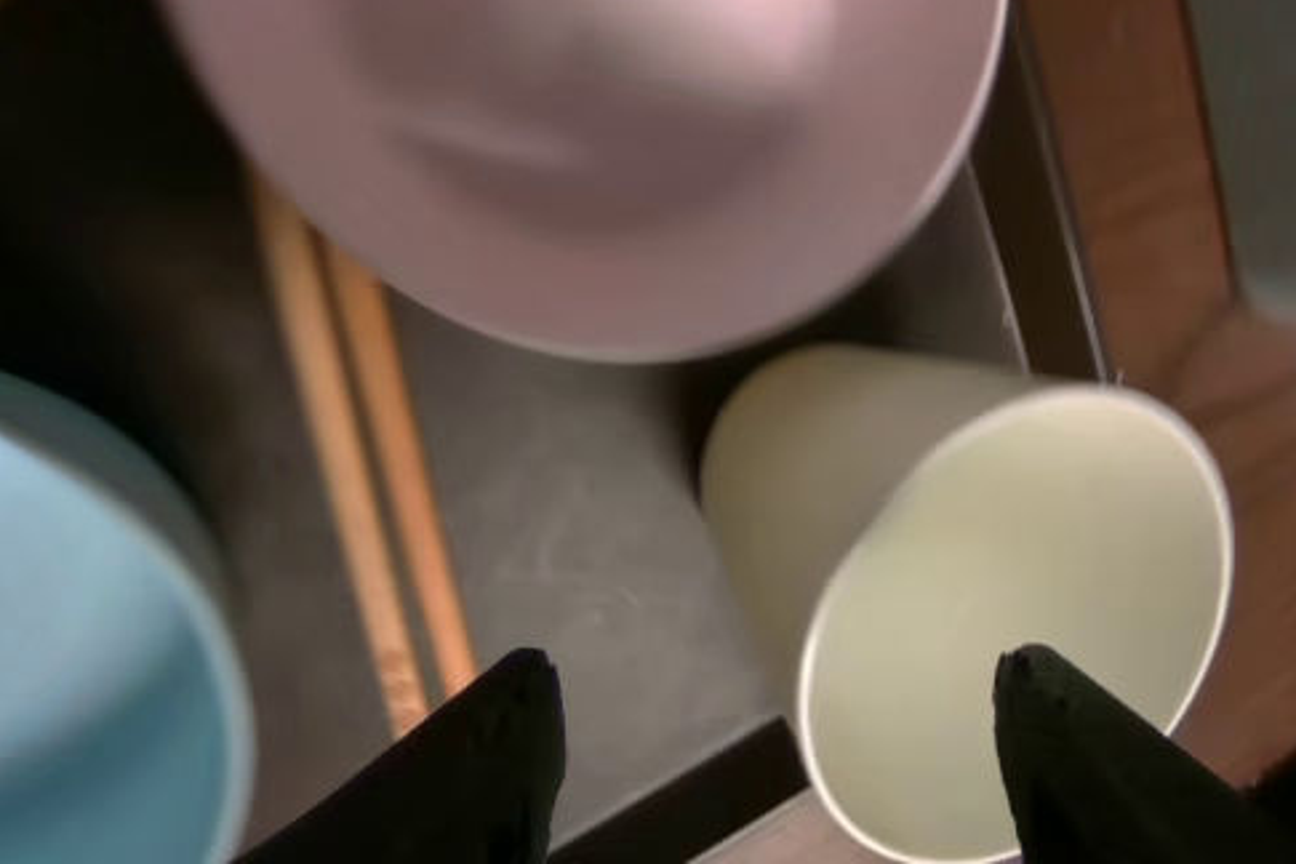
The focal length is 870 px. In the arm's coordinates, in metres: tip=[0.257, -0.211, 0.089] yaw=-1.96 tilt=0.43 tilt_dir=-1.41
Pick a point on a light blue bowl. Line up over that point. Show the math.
Light blue bowl: pixel (81, 700)
Spot straight below the gripper: (600, 444)
Gap right in the picture: about -0.098 m
Gap up in the picture: about -0.039 m
Picture right, in the arm's axes = (cos(yaw), sin(yaw)) = (cos(-1.96), sin(-1.96)) = (-0.379, -0.925)
Picture up, in the arm's axes = (-sin(yaw), cos(yaw)) = (0.925, -0.379)
Move = gap right * picture right + gap up * picture up = -0.098 * (-0.379, -0.925) + (-0.039) * (0.925, -0.379) = (0.001, 0.105) m
Target = tip + move = (0.257, -0.211) + (0.001, 0.105) = (0.258, -0.106) m
Distance to move = sqrt(0.001^2 + 0.105^2) = 0.105 m
Already lined up (within 0.02 m)? 0.105 >= 0.02, so no
